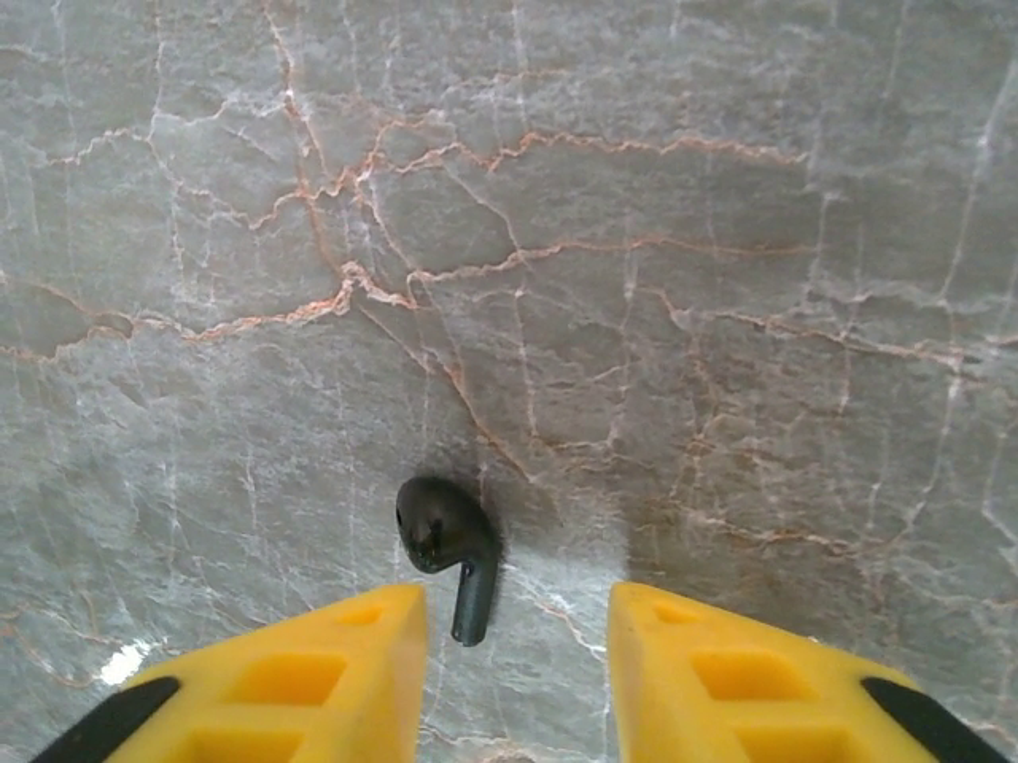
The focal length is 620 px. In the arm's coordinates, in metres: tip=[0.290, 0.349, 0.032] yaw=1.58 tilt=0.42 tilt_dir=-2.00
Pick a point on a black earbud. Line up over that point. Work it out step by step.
Black earbud: at (447, 531)
Going straight down, the gripper lands at: (546, 564)
Gap right in the picture ≈ -0.014 m
Gap up in the picture ≈ 0.008 m
Picture right, in the arm's axes = (cos(yaw), sin(yaw)) = (cos(1.58), sin(1.58)) = (-0.009, 1.000)
Picture up, in the arm's axes = (-sin(yaw), cos(yaw)) = (-1.000, -0.009)
Move = gap right × picture right + gap up × picture up = -0.014 × (-0.009, 1.000) + 0.008 × (-1.000, -0.009) = (-0.008, -0.014) m
Target = tip + move = (0.290, 0.349) + (-0.008, -0.014) = (0.282, 0.335) m
Distance to move = √((-0.008)² + (-0.014)²) = 0.016 m
Lined up before the move (within 0.02 m)? 0.016 < 0.02, so yes
